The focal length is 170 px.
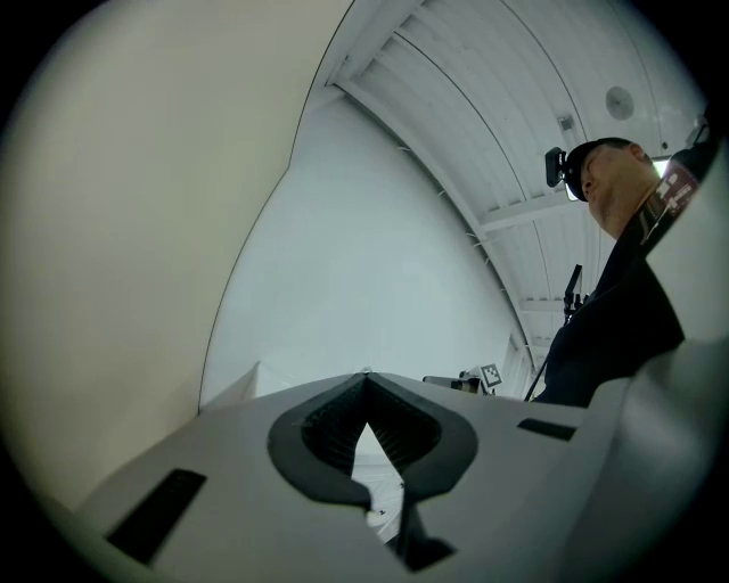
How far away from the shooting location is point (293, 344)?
83.2cm

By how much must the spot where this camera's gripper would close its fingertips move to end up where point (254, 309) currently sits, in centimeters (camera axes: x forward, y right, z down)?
(63.9, -52.9, 2.9)

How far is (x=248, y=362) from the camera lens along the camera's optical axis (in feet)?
2.344

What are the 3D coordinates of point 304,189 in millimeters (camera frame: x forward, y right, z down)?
(893, -341, -598)

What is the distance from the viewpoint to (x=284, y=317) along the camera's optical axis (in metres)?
0.819

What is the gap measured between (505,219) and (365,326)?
5.537 ft

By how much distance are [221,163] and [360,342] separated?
1.015 meters

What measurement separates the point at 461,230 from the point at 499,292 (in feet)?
4.357

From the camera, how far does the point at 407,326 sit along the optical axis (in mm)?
1232

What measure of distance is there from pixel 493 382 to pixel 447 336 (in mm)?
1237

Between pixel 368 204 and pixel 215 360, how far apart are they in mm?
1271

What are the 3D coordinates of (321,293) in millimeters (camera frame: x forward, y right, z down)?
(925, -226, 6)

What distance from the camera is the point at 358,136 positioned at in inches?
43.48

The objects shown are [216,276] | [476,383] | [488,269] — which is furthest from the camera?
[488,269]

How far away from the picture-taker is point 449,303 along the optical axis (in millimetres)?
1520

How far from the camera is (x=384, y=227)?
1.171 metres

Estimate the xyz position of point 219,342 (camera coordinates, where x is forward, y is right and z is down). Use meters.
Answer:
(0.652, -0.671, 0.234)

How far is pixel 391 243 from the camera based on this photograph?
1192mm

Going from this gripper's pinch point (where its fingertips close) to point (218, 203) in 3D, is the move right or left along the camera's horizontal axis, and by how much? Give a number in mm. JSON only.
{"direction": "left", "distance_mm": 385}

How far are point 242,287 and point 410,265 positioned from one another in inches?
43.28

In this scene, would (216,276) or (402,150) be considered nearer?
(216,276)

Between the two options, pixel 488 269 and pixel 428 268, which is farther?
pixel 488 269

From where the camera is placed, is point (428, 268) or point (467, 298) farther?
point (467, 298)

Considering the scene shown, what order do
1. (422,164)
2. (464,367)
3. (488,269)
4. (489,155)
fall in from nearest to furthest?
(489,155) < (422,164) < (464,367) < (488,269)

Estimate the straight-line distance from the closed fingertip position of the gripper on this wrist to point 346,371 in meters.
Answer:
0.968

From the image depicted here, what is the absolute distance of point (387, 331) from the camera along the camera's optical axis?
1.138 meters

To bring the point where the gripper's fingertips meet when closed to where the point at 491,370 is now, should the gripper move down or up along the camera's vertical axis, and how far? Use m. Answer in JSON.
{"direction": "down", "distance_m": 0.152}
